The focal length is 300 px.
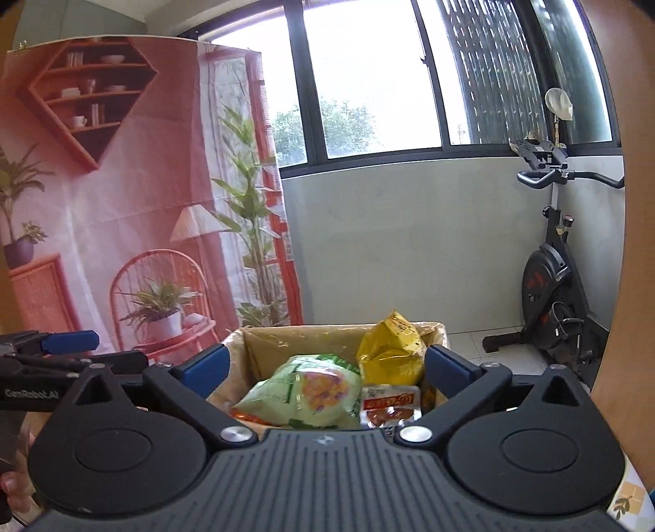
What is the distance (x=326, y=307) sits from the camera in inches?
71.22

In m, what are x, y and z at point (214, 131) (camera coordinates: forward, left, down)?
(1.163, 0.475, -0.606)

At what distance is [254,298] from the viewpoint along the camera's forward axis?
1352 mm

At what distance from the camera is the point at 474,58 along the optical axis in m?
1.40

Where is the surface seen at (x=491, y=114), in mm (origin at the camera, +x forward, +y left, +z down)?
(1474, -1005, -951)

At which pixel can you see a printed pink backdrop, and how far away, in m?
(122, 204), 0.892 m

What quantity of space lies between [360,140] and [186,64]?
1054 millimetres

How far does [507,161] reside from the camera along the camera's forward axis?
134.7 centimetres

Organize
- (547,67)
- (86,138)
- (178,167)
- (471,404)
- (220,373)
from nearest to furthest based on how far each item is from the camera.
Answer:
(471,404)
(220,373)
(86,138)
(178,167)
(547,67)

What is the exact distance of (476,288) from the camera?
1.58 metres

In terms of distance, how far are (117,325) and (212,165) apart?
742 millimetres

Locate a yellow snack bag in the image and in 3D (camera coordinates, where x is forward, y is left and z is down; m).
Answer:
[389, 348], at (0.319, -0.069, 0.083)

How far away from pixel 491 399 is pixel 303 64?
79.32 inches

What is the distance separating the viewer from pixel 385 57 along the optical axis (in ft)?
4.90

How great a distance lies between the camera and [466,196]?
4.771 feet

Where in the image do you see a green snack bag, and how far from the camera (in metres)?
(302, 388), 0.314 metres

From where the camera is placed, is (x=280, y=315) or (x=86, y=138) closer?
(x=86, y=138)

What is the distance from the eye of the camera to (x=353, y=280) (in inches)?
67.76

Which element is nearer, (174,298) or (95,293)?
(95,293)

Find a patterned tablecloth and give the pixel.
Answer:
(630, 499)

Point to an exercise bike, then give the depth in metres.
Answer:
(553, 270), 1.053 metres

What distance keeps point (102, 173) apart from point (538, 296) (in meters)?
1.89
